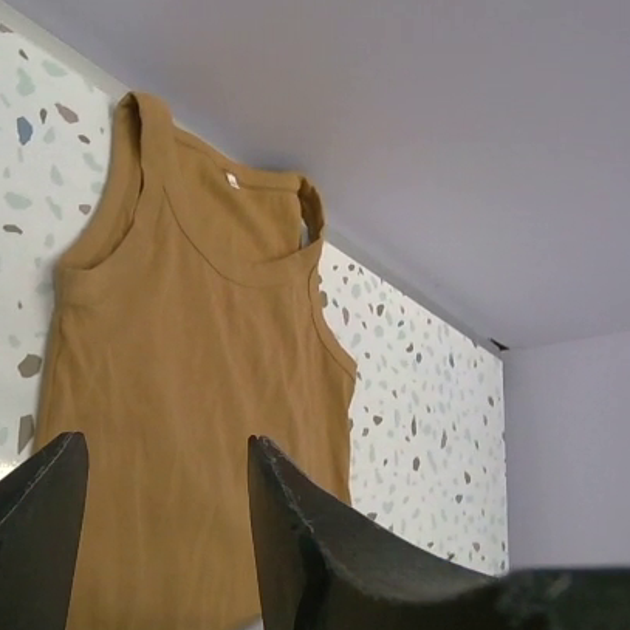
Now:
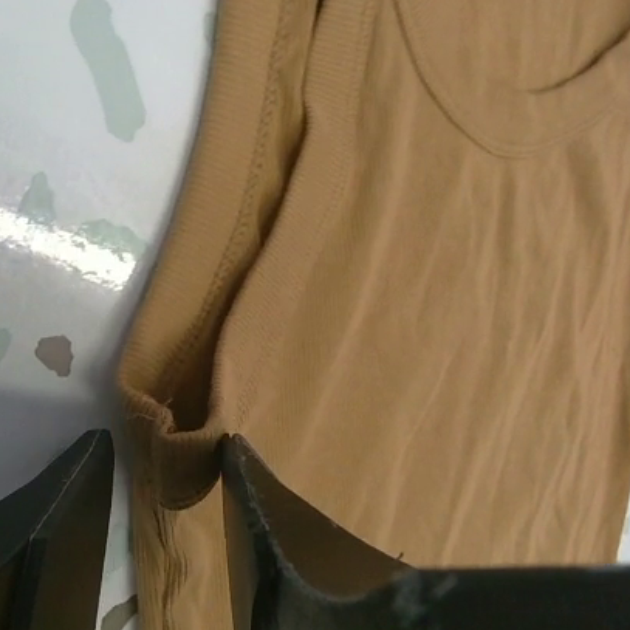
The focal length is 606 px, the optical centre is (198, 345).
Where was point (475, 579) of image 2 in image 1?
on the gripper
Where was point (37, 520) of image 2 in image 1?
on the gripper
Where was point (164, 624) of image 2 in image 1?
hidden
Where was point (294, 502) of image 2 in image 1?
on the gripper
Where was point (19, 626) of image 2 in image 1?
on the gripper
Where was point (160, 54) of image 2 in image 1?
out of view
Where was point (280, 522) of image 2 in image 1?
on the gripper
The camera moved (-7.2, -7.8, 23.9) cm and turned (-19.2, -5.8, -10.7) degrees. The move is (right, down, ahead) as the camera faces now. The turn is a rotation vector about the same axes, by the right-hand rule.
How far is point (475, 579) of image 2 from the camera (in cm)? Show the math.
In image 1: it moves with the camera, so can't triangulate
Depth by eye ≈ 3.4 cm
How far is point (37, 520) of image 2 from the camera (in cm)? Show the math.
In image 1: it moves with the camera, so can't triangulate
Depth by eye ≈ 8.9 cm
